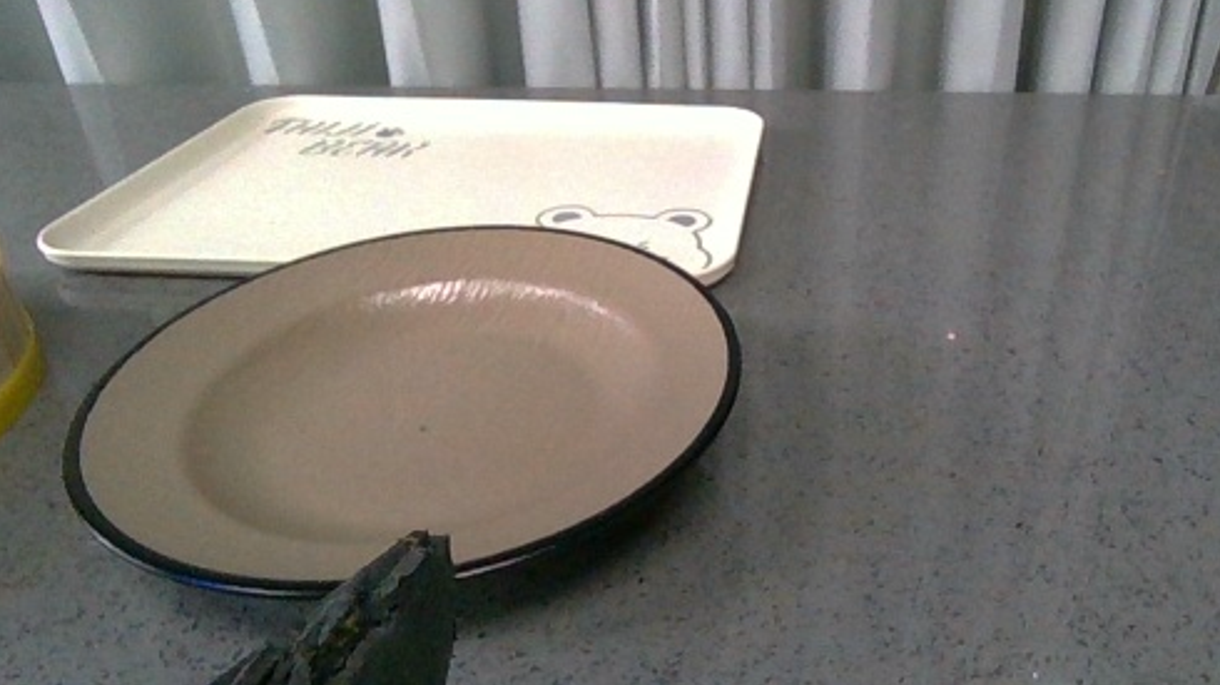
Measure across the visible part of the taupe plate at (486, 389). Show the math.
Actual size ~ 21.5 cm
Edges: (64, 449), (737, 367)
Apparent size = sqrt((737 - 64)**2 + (449 - 367)**2) = 678 px
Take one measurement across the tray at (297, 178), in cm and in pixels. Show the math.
Actual size ~ 37.4 cm
Edges: (119, 183), (748, 192)
Apparent size = sqrt((748 - 119)**2 + (192 - 183)**2) = 629 px
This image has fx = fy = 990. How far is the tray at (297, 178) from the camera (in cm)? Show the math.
Depth = focal length * actual size / apparent size = 990 * 37.4 / 629 = 58.9 cm
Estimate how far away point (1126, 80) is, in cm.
79.0
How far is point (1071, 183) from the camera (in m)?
0.635
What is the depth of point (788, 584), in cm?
32.2
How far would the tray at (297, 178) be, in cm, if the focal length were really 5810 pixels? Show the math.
Depth = focal length * actual size / apparent size = 5810 * 37.4 / 629 = 345.5 cm
